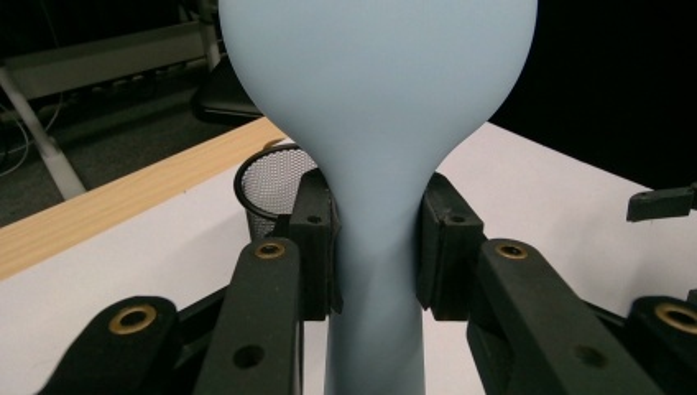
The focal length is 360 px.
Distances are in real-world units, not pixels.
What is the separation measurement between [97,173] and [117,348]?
1.643 meters

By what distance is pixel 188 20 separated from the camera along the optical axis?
1.765 metres

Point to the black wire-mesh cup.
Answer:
[275, 186]

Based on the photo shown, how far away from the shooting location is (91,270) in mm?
311

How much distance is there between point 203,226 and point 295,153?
133 mm

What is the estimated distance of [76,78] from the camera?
1390 mm

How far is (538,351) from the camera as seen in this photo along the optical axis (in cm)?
5.0

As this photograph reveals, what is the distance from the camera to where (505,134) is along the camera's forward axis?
20.37 inches

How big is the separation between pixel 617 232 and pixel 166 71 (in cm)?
226.5

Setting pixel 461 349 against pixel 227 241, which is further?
pixel 227 241

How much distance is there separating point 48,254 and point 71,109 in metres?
1.794

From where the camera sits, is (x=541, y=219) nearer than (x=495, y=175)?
Yes

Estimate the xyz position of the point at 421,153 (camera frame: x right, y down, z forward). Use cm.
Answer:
(1.8, -1.1, 8.7)

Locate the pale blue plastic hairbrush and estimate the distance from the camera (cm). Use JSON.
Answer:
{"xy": [378, 124], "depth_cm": 8.2}

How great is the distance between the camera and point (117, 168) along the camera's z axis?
1.417m

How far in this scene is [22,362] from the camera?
0.251 m

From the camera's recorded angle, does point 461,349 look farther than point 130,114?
No

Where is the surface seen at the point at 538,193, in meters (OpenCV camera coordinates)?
(0.225, -0.005, 0.422)

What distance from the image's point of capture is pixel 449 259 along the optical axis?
0.268ft
